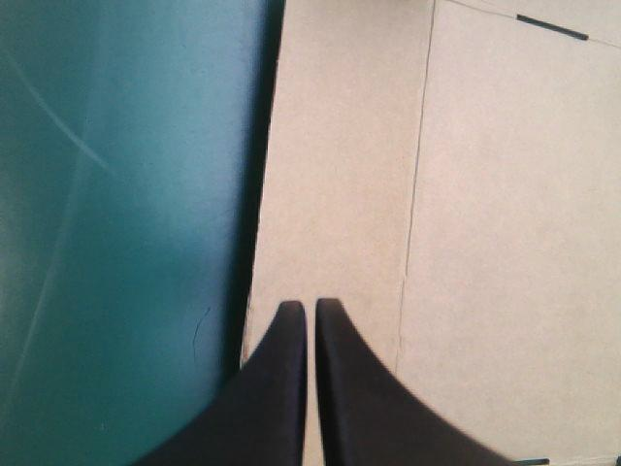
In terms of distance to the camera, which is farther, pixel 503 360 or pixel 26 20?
pixel 503 360

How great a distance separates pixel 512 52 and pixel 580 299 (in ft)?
0.566

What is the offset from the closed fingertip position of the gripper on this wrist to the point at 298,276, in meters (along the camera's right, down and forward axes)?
(-0.006, 0.006, 0.144)

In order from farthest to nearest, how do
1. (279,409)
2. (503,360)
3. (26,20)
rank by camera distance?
(503,360)
(26,20)
(279,409)

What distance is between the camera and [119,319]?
23.4 centimetres

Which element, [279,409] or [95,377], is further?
[95,377]

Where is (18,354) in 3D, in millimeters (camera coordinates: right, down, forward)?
(-130, 66, 220)

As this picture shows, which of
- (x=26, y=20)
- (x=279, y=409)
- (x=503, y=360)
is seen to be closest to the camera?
(x=279, y=409)

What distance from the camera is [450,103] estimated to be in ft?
0.979

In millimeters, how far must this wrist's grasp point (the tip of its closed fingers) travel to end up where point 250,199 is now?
145

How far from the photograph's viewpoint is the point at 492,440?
306mm

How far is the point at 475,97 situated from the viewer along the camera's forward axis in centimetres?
30.4

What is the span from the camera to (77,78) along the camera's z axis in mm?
231

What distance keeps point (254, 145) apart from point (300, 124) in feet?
0.095

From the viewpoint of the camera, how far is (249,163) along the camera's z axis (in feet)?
0.842

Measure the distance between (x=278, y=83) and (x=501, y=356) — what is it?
0.220 metres

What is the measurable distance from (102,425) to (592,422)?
1.033 ft

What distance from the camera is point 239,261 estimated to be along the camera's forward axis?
0.833 ft

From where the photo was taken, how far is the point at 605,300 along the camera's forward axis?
13.32 inches

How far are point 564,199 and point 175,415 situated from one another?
277 mm

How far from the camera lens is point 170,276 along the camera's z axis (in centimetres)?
24.2

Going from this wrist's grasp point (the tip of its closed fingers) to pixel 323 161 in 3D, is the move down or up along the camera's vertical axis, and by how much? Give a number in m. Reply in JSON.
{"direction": "up", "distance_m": 0.058}

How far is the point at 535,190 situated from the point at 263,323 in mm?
199

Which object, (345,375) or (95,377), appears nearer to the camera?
(345,375)

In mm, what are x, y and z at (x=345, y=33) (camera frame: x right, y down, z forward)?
(23, -101, 277)

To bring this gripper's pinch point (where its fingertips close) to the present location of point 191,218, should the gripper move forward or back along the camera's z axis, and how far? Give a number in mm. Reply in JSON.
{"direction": "forward", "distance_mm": 126}

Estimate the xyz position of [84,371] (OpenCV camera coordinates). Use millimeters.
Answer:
(-105, 77, 229)
